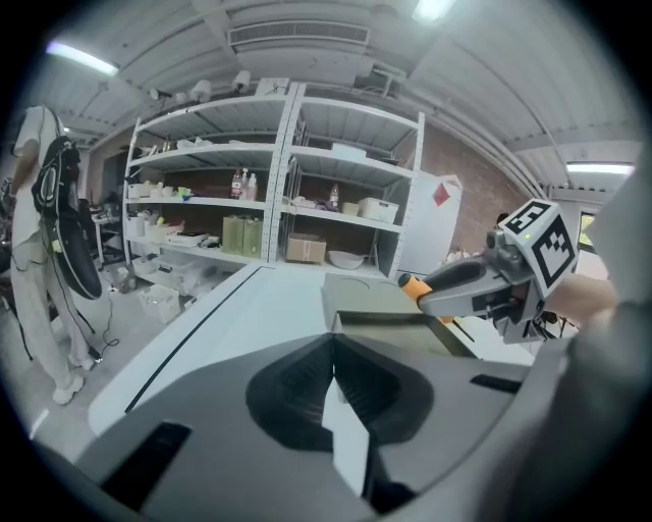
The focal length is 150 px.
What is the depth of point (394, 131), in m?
1.02
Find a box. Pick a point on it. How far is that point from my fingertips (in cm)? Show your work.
Where the fingertips would meet: at (339, 331), depth ≈ 11.0 cm
Box: at (304, 247), depth ≈ 111.0 cm
Forward = object depth − fingertip depth = 111.0 − 11.0 = 100.0 cm
Right of the fingertips ≈ -18.6 cm
Down from the fingertips ≈ -15.4 cm
Distance = √(forward² + right² + down²) = √(100.0² + (-18.6)² + (-15.4)²) = 102.9 cm
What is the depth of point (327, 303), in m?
0.34
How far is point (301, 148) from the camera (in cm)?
91.0
